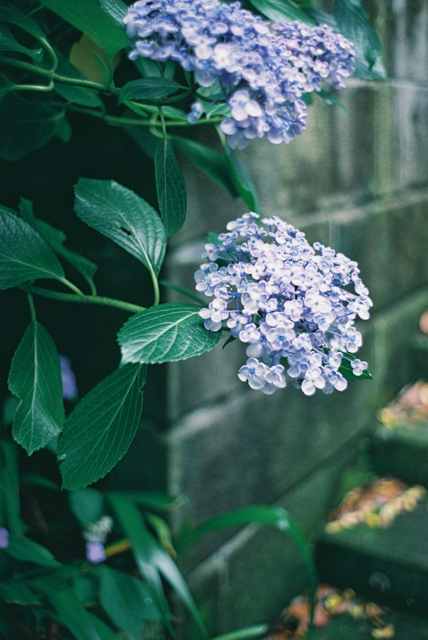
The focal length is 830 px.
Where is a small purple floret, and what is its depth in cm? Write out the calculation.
Position in the image: (68, 379)
Opposite edges: (64, 356), (71, 399)
Size in pixels = √((71 - 64)² + (399 - 356)²) = 44 px
True size ≈ 5.0 cm
Distance = focal length · true size / size in pixels = 830 · 5.0 / 44 = 94.3 cm
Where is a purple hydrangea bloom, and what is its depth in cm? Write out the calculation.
Position in the image: (286, 304)
Opposite edges: (227, 226), (346, 386)
Size in pixels = √((346 - 227)² + (386 - 226)²) = 199 px
True size ≈ 13.1 cm
Distance = focal length · true size / size in pixels = 830 · 13.1 / 199 = 54.6 cm
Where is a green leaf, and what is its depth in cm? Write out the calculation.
Position in the image: (140, 550)
Opposite edges: (114, 491), (172, 633)
Size in pixels = √((172 - 114)² + (633 - 491)²) = 153 px
True size ≈ 16.7 cm
Distance = focal length · true size / size in pixels = 830 · 16.7 / 153 = 90.6 cm
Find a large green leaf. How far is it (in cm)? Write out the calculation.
Position in the image: (36, 390)
Opposite edges: (36, 322), (36, 450)
Size in pixels = 450 - 322 = 128 px
True size ≈ 9.5 cm
Distance = focal length · true size / size in pixels = 830 · 9.5 / 128 = 61.6 cm
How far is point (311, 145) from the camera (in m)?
1.194
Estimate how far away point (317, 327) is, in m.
0.547
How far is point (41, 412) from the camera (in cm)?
61.1
